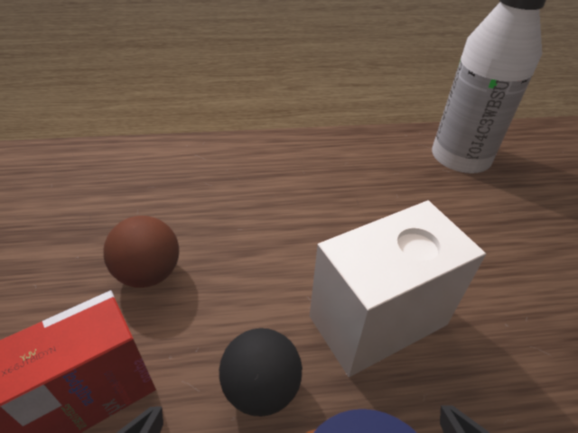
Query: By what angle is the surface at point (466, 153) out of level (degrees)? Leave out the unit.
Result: 90
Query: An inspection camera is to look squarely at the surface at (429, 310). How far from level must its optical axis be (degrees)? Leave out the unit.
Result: 0
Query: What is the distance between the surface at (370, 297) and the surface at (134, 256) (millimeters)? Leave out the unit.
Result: 139
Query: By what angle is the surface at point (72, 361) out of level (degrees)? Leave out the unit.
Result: 1
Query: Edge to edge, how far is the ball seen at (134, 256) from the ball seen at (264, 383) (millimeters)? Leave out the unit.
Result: 66
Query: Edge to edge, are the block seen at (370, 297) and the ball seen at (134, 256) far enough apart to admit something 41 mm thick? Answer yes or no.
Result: yes
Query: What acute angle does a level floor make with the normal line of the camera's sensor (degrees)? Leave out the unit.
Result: 45
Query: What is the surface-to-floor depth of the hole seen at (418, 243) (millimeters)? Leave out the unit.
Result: 5
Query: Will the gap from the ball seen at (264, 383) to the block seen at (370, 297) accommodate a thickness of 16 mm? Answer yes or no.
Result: yes
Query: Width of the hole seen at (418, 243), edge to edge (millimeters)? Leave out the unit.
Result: 22
